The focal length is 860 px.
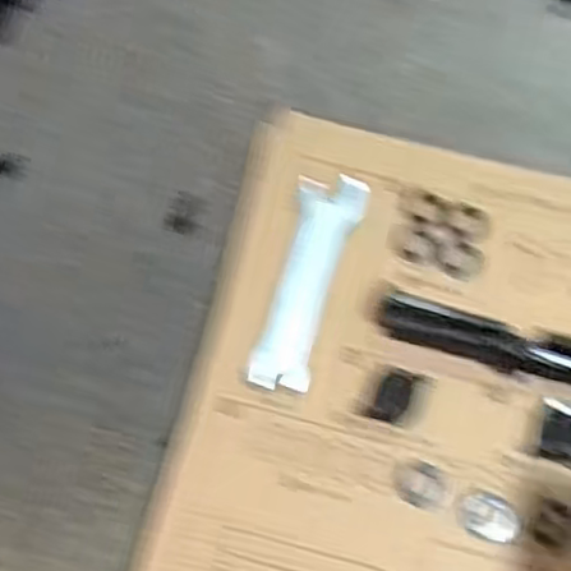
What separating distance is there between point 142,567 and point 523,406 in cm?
17.8

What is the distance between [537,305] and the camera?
39.8 centimetres

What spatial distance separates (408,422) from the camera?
0.374 metres

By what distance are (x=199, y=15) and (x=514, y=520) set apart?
0.325m

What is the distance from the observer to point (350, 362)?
385mm

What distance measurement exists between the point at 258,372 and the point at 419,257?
98mm

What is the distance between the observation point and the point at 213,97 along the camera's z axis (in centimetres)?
47.5

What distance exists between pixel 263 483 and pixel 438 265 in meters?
0.135

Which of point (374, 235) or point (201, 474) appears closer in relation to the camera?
point (201, 474)

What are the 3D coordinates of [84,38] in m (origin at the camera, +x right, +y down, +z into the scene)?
(-0.110, -0.133, 0.488)

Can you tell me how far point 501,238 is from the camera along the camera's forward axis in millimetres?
418

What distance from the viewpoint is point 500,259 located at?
412 millimetres

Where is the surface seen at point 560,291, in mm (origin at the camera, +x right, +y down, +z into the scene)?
(128, 4, 403)

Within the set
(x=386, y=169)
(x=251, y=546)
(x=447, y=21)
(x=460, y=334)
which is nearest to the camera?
(x=251, y=546)

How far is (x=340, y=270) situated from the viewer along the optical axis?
40.2 cm

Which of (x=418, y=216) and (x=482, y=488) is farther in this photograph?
(x=418, y=216)

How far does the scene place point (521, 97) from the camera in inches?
18.90

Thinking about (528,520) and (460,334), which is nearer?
(528,520)

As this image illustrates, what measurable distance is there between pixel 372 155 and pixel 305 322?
0.097 metres

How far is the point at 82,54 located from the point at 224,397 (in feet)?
0.728

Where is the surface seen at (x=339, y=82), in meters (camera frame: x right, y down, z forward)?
(0.029, -0.109, 0.482)

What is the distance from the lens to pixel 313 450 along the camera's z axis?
1.206 ft

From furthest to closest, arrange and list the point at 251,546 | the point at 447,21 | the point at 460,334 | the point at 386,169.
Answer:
the point at 447,21 → the point at 386,169 → the point at 460,334 → the point at 251,546
